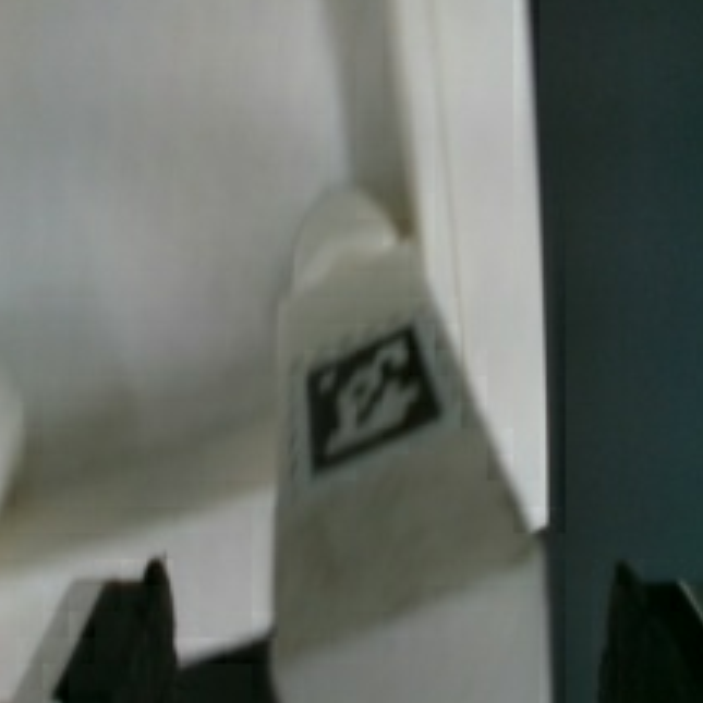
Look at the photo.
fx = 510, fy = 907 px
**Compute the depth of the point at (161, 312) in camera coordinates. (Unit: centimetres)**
approx. 15.1 centimetres

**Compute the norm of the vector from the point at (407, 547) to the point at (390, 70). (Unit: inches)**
approx. 3.5 inches

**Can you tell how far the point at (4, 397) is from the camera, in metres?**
approx. 0.149 metres

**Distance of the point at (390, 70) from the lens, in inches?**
approx. 5.5 inches

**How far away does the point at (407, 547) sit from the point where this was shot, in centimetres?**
approx. 7.3 centimetres

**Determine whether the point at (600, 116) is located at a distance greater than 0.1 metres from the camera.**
yes

